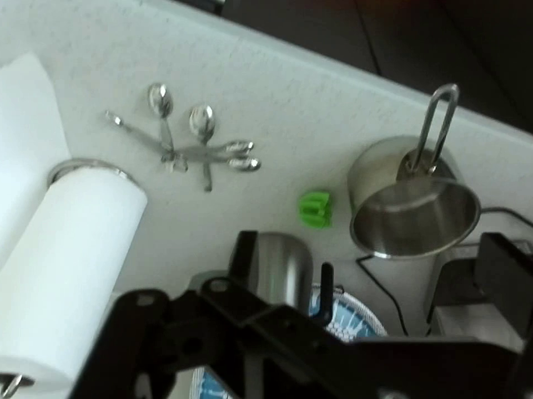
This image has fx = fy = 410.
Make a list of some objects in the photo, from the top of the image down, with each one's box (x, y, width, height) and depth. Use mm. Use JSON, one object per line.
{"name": "metal spoon", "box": [148, 83, 26, 74], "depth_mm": 507}
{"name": "metal saucepan", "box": [348, 84, 132, 175], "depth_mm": 647}
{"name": "metal spoon", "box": [189, 105, 26, 87], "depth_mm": 530}
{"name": "metal spoon", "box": [104, 110, 62, 48], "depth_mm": 562}
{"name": "metal spoon", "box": [180, 140, 74, 20], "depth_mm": 568}
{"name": "metal spoon", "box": [227, 157, 35, 15], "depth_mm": 586}
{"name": "green plastic object", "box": [299, 191, 32, 38], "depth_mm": 613}
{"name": "stainless steel cup", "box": [250, 232, 63, 83], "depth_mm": 671}
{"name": "blue patterned plate", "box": [190, 284, 197, 115], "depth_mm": 858}

